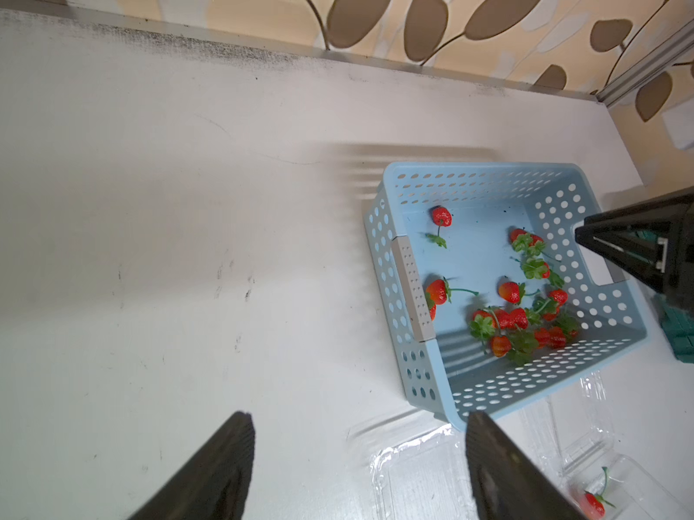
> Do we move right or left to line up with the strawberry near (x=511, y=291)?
right
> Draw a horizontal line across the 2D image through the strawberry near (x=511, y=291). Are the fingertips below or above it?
below
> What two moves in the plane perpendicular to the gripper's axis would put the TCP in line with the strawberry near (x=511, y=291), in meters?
right 0.187 / down 0.109
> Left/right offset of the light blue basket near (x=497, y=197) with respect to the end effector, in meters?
right 0.182
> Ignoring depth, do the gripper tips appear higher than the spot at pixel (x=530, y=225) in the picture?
no
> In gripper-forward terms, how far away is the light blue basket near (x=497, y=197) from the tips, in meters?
0.321
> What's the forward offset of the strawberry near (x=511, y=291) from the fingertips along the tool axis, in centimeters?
24.4
